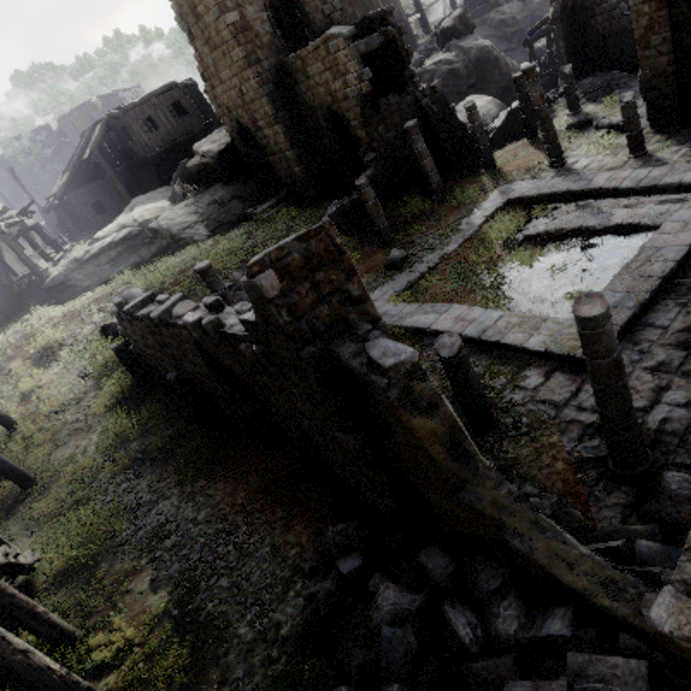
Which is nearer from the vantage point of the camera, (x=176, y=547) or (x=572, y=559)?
(x=572, y=559)

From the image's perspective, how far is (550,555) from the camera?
660cm

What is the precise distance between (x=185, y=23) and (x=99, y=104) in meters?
47.4

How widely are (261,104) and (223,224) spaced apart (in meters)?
6.87

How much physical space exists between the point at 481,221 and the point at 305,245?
1556 centimetres

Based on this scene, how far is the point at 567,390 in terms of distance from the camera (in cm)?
1124

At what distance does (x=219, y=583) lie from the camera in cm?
1061

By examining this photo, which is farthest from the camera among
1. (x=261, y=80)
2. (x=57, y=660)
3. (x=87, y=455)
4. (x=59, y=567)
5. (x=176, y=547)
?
(x=261, y=80)

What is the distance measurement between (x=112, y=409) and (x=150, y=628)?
1114 cm

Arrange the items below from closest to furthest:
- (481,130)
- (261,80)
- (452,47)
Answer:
(481,130) < (261,80) < (452,47)

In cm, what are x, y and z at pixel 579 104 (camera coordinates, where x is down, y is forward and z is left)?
(-1276, 2928, -1261)

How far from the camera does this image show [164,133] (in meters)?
40.3

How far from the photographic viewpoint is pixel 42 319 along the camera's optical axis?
27531mm

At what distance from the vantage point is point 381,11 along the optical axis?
24.4m

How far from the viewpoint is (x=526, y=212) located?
67.3 feet

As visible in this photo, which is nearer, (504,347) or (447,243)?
(504,347)

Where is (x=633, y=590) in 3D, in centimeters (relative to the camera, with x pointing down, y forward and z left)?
(301, 615, -355)

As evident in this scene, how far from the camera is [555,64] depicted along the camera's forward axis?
37.0m

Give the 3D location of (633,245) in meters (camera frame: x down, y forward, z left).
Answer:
(-2.87, 15.32, -8.35)

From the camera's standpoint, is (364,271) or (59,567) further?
(364,271)

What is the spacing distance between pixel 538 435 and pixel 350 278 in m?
5.58

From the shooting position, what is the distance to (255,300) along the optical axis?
23.0 feet

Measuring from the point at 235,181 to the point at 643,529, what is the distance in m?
30.9
